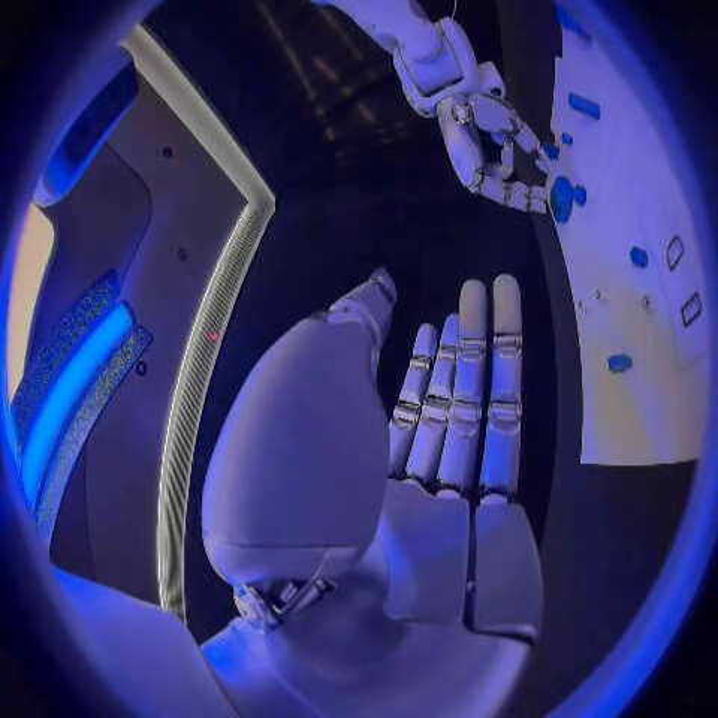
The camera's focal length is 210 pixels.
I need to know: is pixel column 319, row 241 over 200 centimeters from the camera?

No.

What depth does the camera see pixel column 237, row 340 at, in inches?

Approx. 40.9 inches.

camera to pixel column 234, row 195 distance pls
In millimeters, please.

Approx. 1172 millimeters.

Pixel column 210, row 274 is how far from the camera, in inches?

Approx. 43.3 inches.

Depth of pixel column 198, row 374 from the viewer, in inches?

Approx. 39.8 inches.

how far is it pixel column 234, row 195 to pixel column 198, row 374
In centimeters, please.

Approx. 109.9 centimeters.

